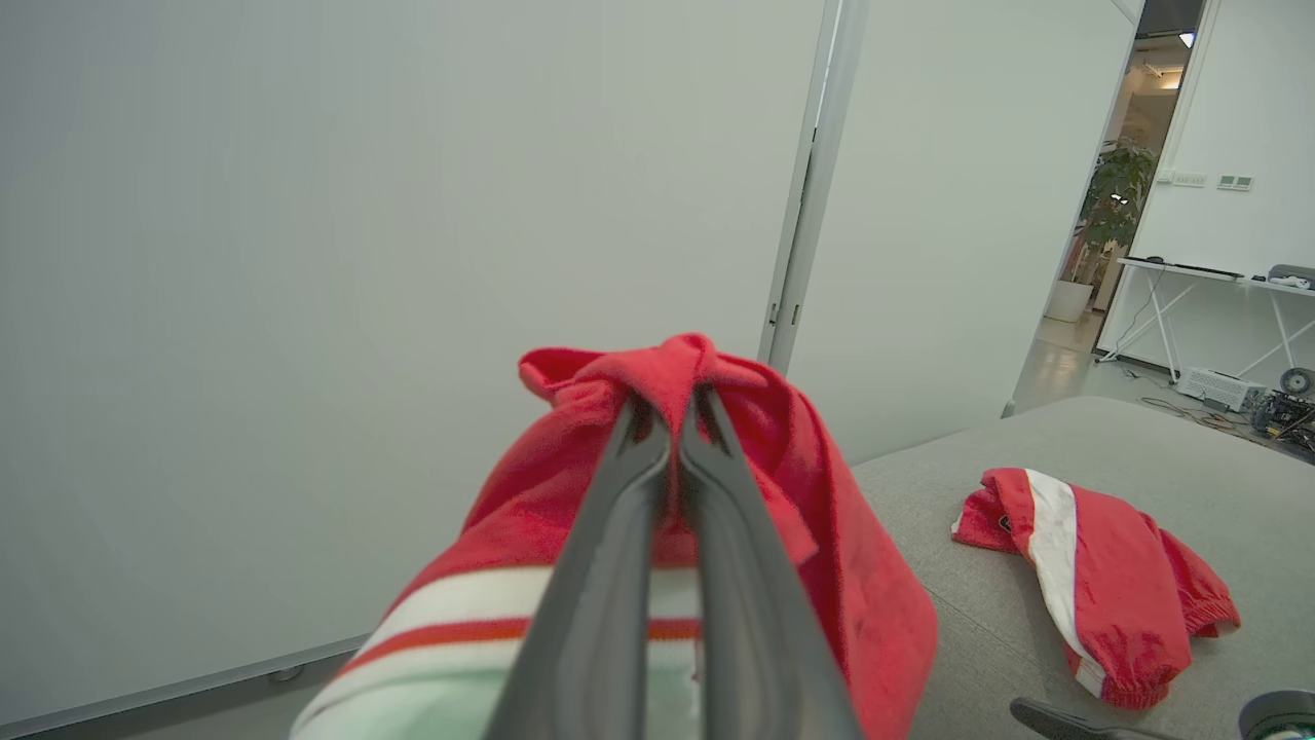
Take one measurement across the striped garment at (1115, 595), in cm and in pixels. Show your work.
Actual size ≈ 21.6 cm
Edges: (994, 469), (1185, 667)
Size in pixels = √((1185 − 994)² + (667 − 469)²) = 275 px
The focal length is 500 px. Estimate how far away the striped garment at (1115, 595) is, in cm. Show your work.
Depth = focal length × actual size / size in pixels = 500 × 21.6 / 275 = 39.3 cm
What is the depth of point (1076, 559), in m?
0.40
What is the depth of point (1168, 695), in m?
0.34
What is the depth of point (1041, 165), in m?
1.09
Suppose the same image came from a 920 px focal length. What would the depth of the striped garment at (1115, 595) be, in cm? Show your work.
Depth = focal length × actual size / size in pixels = 920 × 21.6 / 275 = 72.3 cm
